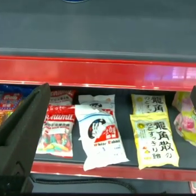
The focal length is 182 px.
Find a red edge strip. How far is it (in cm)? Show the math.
Pixel: (97, 68)
Edges: (108, 87), (109, 60)
Apparent size = sqrt((109 - 108)^2 + (87 - 60)^2) = 27 px
Physical size ≈ 3.8 cm
Depth = focal length * physical size / apparent size = 182 * 3.8 / 27 = 25.6 cm
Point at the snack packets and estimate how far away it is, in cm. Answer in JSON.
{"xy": [97, 134], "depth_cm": 53.3}
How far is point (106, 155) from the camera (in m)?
0.505
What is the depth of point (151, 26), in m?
0.288
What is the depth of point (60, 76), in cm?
25.3
